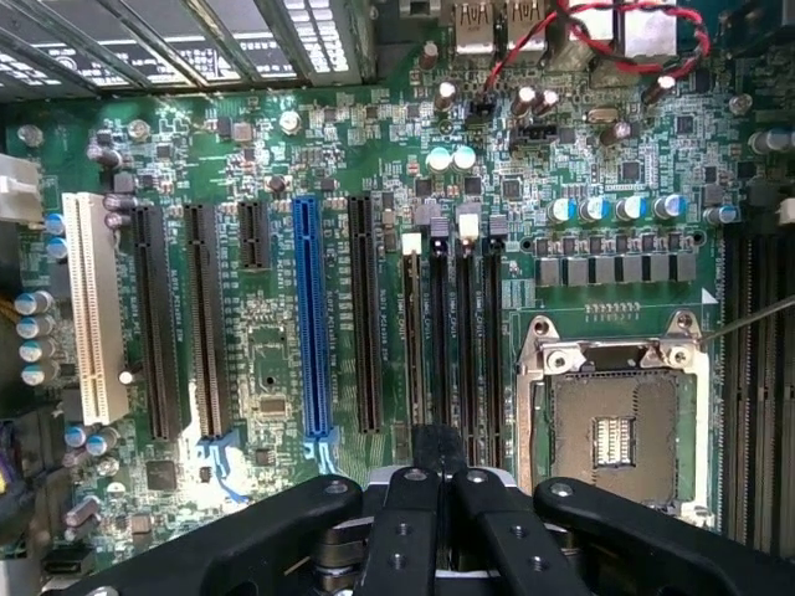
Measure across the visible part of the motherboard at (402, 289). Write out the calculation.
True size ≈ 27.2 cm
Edge pixels: (28, 313), (724, 270)
Apparent size = √((724 − 28)² + (313 − 270)²) = 697 px
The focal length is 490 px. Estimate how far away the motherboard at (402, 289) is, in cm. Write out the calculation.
Depth = focal length × true size / apparent size = 490 × 27.2 / 697 = 19.1 cm
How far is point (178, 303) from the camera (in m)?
0.193
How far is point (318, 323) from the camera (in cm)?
18.6
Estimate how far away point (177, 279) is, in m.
0.193
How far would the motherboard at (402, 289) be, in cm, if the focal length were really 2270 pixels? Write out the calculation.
Depth = focal length × true size / apparent size = 2270 × 27.2 / 697 = 88.6 cm
